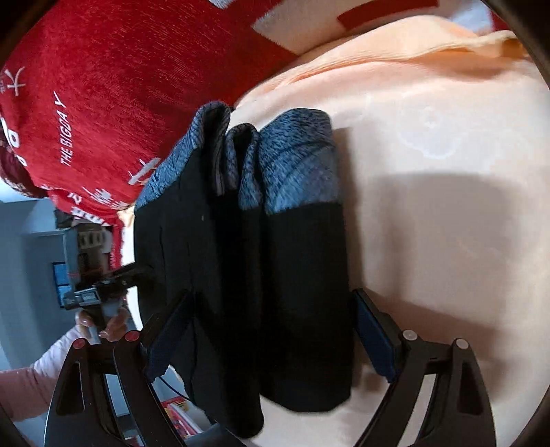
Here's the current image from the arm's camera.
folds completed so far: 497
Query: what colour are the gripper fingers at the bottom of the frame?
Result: The gripper fingers are black.
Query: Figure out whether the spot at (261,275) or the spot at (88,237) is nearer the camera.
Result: The spot at (261,275)
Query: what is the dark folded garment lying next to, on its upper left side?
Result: the red fabric with white print
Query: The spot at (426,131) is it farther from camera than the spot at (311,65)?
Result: No
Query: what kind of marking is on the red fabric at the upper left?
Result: white printed lettering
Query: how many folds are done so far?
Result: 497 folds
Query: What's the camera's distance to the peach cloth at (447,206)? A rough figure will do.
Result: About 0.08 m
